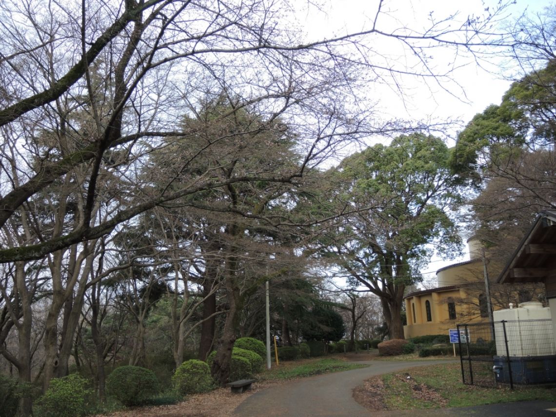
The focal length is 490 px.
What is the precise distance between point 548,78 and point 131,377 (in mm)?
13117

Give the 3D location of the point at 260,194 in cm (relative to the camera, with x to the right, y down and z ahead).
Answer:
(-41, -32, 1145)

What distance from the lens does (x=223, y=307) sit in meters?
29.0

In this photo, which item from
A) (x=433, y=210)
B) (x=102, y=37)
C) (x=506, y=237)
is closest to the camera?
(x=102, y=37)

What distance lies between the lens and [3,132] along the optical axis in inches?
432

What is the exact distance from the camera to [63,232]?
16906 millimetres

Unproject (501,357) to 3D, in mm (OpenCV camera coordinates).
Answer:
(5549, 3703, 12062)

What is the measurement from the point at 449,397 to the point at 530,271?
12.0 feet

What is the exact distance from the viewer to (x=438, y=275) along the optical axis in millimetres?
43156

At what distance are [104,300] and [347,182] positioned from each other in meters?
23.2

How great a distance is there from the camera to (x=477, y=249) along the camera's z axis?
27891 millimetres

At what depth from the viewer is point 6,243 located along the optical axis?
15547 millimetres

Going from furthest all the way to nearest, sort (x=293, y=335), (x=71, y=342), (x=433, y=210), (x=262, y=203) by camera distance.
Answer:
(x=293, y=335), (x=433, y=210), (x=71, y=342), (x=262, y=203)

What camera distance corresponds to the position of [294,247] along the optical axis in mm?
13070

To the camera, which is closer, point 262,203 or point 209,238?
point 262,203

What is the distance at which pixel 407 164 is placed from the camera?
30047 millimetres

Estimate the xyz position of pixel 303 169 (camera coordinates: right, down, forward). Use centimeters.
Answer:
(38, -58, 725)

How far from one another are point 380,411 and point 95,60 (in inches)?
354

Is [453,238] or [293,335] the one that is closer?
[453,238]

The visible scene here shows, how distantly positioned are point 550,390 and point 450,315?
28.5 meters

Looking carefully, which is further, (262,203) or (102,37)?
(262,203)

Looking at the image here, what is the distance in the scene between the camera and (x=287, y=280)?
24.4 m

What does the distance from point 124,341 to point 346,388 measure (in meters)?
20.2
